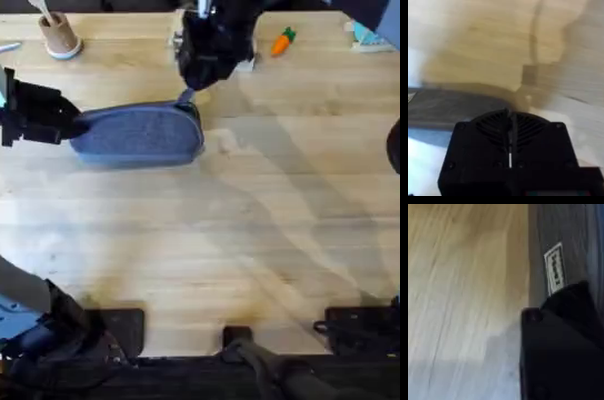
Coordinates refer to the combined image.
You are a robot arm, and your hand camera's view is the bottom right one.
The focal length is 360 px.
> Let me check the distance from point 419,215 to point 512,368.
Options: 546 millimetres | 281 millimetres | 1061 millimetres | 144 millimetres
144 millimetres
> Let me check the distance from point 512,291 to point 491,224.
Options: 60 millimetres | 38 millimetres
60 millimetres
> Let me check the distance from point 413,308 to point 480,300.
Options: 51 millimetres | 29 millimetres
51 millimetres
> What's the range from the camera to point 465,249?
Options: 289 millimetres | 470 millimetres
289 millimetres
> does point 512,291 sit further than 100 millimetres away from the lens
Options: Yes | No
Yes
